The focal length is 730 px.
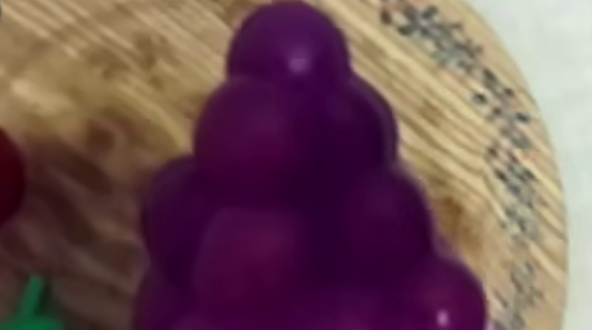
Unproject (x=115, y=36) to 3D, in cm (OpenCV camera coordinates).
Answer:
(-7.5, -5.4, 29.6)

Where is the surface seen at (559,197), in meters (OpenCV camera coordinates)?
(0.118, 0.013, 0.314)

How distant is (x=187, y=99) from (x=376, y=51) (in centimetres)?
8.2

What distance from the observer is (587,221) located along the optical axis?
329 mm

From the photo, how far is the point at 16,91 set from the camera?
0.286 m

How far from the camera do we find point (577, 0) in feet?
1.115

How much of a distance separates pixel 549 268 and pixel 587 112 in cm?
8.1

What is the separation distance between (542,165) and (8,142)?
0.734 feet

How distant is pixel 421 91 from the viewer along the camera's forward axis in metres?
0.312

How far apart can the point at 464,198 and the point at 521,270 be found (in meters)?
0.041

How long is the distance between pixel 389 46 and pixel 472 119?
4.8 centimetres

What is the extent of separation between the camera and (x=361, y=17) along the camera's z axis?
309 millimetres

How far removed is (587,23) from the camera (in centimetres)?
34.0

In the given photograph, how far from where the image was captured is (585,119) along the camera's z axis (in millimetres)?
334

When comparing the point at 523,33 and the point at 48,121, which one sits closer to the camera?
the point at 48,121

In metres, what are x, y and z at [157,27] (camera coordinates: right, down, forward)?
(-0.058, -0.058, 0.299)

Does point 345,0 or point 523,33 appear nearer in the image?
point 345,0

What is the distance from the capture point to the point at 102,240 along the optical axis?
28.9cm

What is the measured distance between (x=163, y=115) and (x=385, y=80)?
9.5 cm

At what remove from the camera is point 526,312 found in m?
0.308
